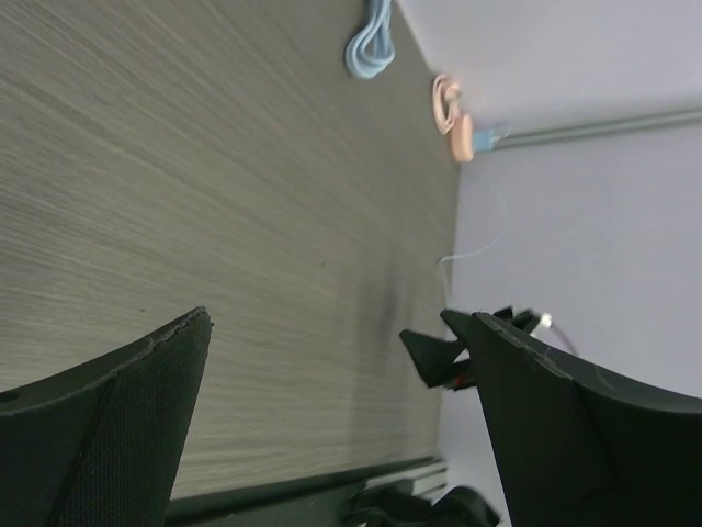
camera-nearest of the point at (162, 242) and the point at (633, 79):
point at (162, 242)
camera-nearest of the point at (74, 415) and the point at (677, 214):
point at (74, 415)
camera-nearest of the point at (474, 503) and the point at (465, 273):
point at (474, 503)
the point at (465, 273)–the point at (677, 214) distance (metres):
0.409
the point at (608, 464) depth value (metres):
0.072
